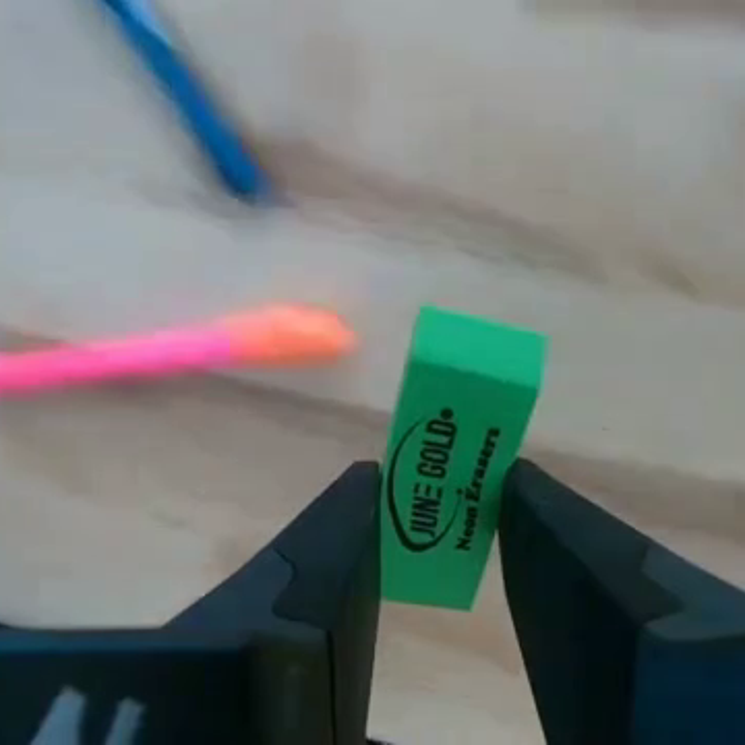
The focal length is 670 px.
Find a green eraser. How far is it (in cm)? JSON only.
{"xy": [456, 456], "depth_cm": 9.5}
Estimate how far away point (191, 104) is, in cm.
14.7
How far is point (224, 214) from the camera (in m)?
0.16
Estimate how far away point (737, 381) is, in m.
0.14
